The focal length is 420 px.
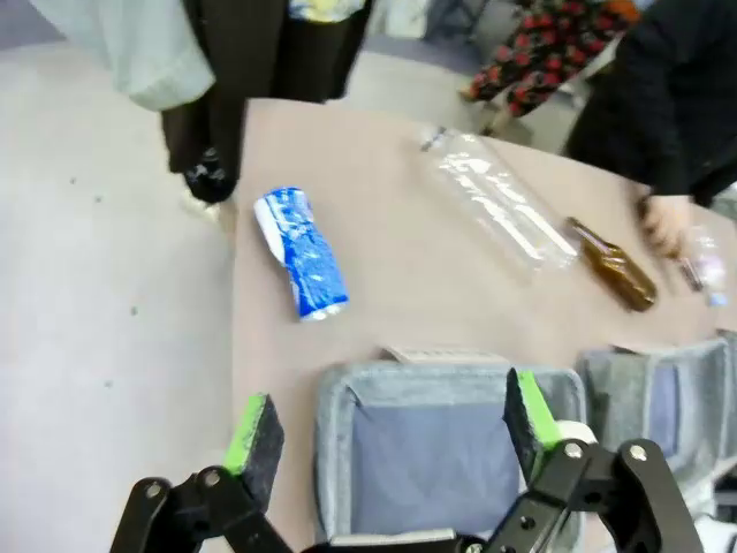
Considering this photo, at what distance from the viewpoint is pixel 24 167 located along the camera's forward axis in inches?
43.57

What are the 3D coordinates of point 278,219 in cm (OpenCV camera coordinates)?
(-8.6, -6.0, 38.8)

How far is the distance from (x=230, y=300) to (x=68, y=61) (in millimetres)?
1285

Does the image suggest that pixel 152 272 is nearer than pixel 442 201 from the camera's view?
No

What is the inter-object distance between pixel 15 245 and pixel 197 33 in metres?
1.185

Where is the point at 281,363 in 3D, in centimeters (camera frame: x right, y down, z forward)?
(-8.6, 7.9, 40.2)

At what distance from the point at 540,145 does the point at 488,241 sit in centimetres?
166.9

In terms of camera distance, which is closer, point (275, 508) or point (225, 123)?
point (275, 508)

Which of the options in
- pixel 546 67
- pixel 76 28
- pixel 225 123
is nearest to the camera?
pixel 76 28

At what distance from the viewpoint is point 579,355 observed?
1.693 feet

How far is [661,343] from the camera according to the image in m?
0.577

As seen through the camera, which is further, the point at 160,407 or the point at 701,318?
the point at 160,407

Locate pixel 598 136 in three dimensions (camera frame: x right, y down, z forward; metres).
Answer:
(0.496, -0.316, 0.771)

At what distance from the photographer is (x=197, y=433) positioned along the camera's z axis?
1.108 m

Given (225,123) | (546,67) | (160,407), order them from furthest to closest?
(546,67) → (160,407) → (225,123)

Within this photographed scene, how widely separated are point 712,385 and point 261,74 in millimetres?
850

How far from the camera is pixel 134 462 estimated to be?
102.6 cm

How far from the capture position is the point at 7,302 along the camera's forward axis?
3.273ft

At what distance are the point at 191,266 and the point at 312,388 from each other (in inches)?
38.24

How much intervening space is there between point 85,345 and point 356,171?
1075mm

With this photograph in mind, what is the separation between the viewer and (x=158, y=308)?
1.163m

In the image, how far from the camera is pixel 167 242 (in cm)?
122.0

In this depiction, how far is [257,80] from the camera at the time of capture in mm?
513
